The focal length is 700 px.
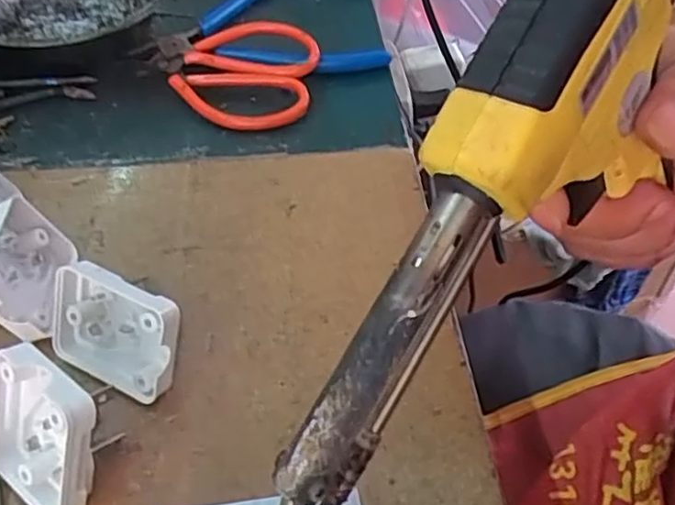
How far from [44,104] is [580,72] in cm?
31.1

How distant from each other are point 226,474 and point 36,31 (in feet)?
0.965

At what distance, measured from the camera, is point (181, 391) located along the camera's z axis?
257mm

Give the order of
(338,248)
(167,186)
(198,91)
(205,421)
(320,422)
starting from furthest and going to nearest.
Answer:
1. (198,91)
2. (167,186)
3. (338,248)
4. (205,421)
5. (320,422)

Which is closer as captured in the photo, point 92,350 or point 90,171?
point 92,350

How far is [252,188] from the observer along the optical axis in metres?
0.335

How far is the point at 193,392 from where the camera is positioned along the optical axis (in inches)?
10.13

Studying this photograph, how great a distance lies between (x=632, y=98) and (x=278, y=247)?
15.9 centimetres

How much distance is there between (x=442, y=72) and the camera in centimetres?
51.6

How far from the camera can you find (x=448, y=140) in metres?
0.173

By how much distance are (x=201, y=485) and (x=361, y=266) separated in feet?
0.365

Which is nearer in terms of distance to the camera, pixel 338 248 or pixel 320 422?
pixel 320 422

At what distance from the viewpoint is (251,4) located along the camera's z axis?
0.461 metres

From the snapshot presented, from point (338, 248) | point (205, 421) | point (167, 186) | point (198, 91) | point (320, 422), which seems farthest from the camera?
point (198, 91)

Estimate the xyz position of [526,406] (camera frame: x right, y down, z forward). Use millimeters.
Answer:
(106, 86, 391)

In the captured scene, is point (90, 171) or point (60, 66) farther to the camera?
point (60, 66)

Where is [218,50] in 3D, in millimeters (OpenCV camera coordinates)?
(-68, -116, 399)

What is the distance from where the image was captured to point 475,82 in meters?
0.175

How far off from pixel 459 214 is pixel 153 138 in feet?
0.774

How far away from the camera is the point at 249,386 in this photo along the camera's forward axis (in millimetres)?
259

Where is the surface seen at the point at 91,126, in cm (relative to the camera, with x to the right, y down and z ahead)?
(-13.1, -6.7, 37.4)

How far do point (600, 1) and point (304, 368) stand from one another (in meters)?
0.163

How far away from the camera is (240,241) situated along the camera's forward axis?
31.1 cm
